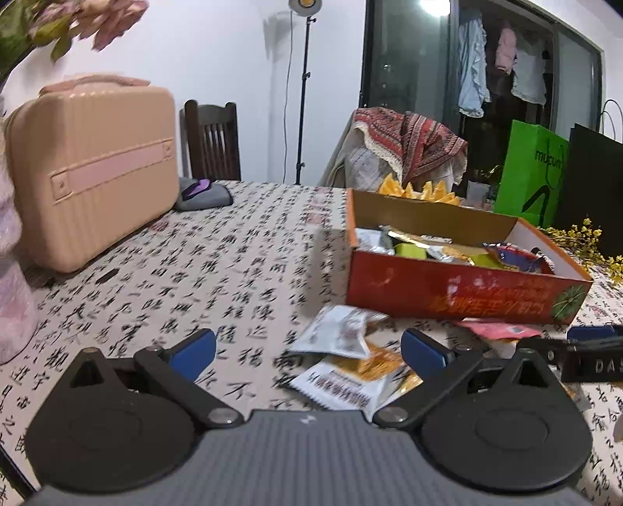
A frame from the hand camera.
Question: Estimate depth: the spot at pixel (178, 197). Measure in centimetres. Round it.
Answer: 50cm.

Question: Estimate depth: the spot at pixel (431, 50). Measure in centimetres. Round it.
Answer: 155cm.

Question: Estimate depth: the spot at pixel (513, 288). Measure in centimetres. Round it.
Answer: 25cm.

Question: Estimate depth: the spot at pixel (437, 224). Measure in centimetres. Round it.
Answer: 45cm.

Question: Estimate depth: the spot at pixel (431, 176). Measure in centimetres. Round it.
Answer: 119cm.

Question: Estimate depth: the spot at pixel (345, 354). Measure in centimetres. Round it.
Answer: 21cm.

